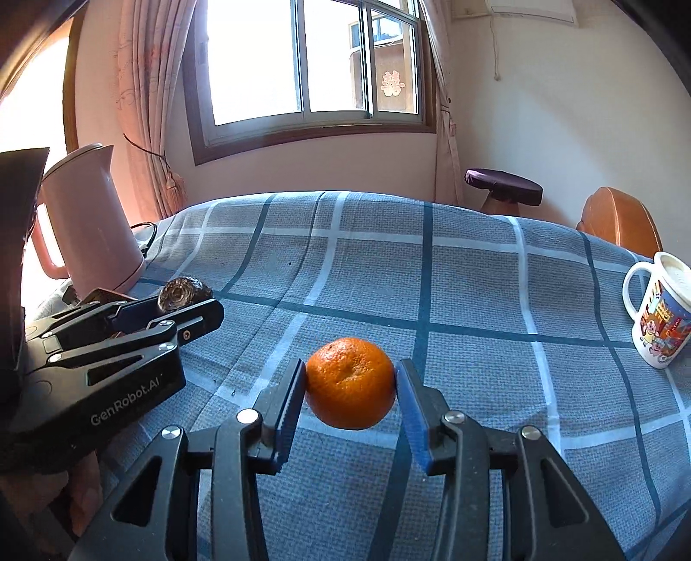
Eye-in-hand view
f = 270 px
Can you tell how far pixel column 328, row 490 is from the camera? A rough figure will do.

Around 0.11m

Where along the depth axis is pixel column 273, row 122, counting from the camera? A rough figure will do.

Around 1.06m

Which one is deeper in the image, pixel column 163, row 162 or pixel column 404, row 321?

Pixel column 163, row 162

I'd like the distance from the camera to pixel column 315, row 223. A rough figure will do.

Around 0.30m

From this vantage point, how far off is pixel column 283, row 198? A rough figure will do.

Around 0.33m

Along the viewing direction, how far away is pixel column 224, row 190? A rough figure will do.

Around 1.01m

Now find how far pixel column 328, row 490 is from pixel column 163, row 162. A rough figure will do.

Around 1.08m

